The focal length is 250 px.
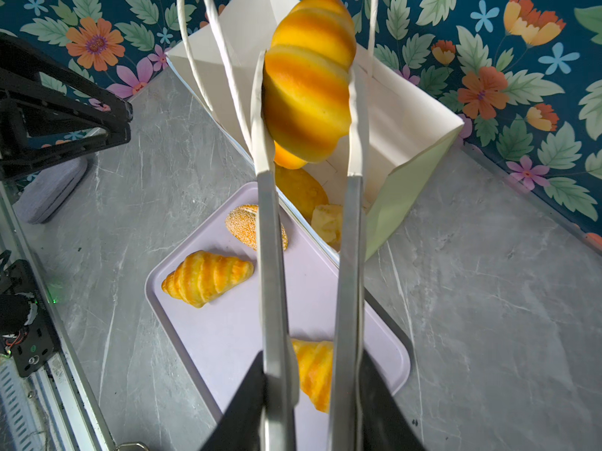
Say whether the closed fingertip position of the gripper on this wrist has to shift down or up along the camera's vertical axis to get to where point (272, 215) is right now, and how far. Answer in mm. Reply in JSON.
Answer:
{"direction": "up", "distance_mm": 51}

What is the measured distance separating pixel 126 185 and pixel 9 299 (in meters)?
0.252

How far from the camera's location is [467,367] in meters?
0.345

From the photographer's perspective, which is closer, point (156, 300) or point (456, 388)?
point (456, 388)

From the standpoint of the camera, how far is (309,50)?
0.118m

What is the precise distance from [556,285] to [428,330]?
188 millimetres

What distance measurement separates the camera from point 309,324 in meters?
0.393

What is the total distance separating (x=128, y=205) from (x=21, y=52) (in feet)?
1.197

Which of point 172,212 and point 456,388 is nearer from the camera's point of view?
point 456,388

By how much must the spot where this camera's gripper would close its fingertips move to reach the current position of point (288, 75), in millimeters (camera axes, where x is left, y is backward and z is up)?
(8, -16, 111)

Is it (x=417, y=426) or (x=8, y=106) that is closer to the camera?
(x=8, y=106)

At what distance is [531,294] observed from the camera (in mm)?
350

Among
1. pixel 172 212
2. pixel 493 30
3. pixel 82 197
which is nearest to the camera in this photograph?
pixel 493 30

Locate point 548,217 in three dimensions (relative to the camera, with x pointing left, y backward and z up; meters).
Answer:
(-0.373, -0.369, 0.012)

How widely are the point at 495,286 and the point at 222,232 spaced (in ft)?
1.433

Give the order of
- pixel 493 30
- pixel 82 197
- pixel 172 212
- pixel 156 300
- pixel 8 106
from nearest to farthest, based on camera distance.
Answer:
pixel 8 106 < pixel 493 30 < pixel 156 300 < pixel 172 212 < pixel 82 197

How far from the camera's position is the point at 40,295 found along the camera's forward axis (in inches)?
19.54

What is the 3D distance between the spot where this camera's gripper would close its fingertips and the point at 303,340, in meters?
0.315

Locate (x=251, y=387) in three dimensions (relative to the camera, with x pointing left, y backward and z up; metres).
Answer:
(0.014, -0.074, -0.043)

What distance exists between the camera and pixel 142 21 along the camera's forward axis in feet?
1.842

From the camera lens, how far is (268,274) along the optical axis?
0.085 metres

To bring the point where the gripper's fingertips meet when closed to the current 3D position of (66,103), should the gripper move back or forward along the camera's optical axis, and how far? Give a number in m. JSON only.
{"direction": "forward", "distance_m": 0.076}

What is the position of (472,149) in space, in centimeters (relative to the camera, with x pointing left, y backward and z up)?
(-29.7, -42.5, 12.4)

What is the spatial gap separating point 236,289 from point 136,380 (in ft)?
0.687

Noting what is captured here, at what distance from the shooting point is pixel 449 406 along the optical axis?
0.338m

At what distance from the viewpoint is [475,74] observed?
0.347 metres

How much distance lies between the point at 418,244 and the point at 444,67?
0.260 m
